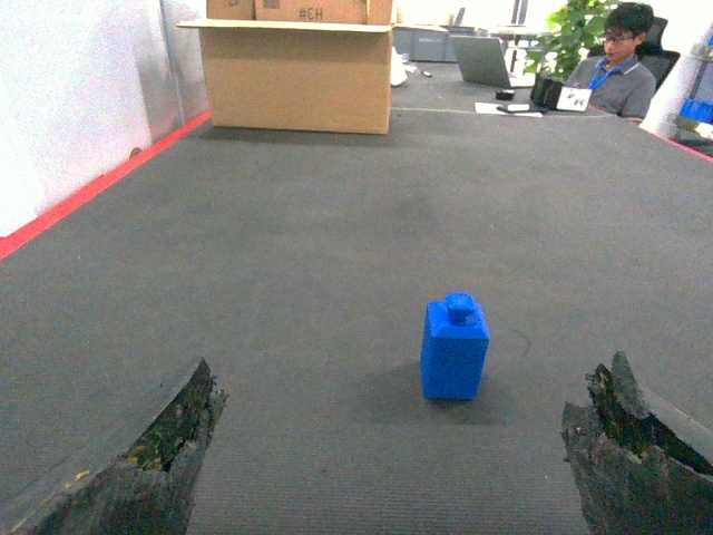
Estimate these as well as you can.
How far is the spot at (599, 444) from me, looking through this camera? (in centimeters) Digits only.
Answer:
8.8
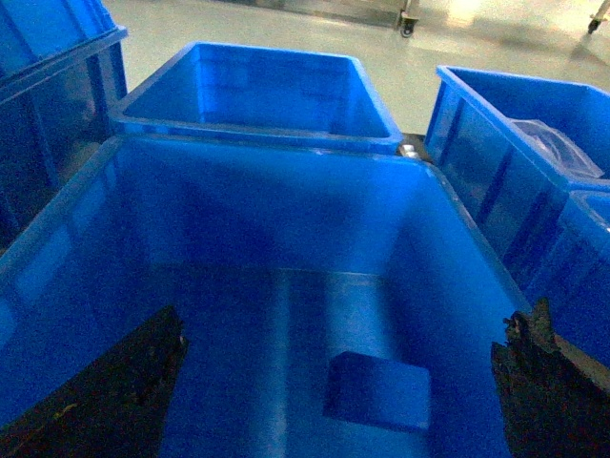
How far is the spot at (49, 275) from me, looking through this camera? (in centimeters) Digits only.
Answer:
24.3
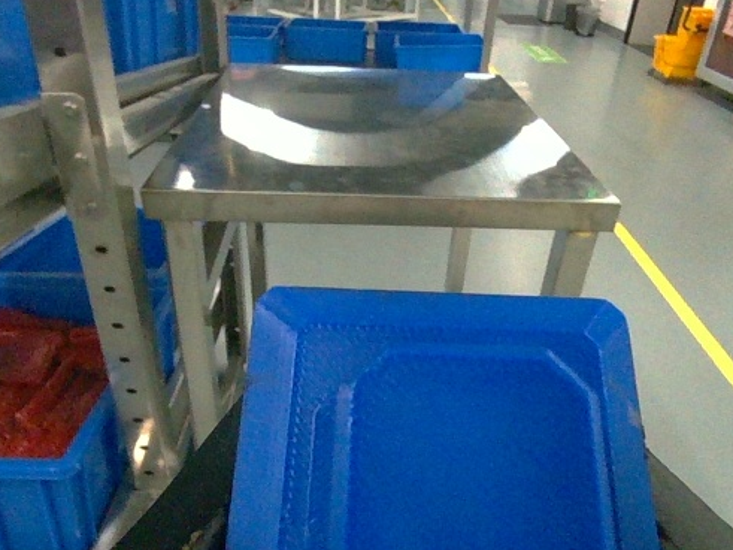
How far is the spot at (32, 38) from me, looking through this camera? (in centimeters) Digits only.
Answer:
51.5
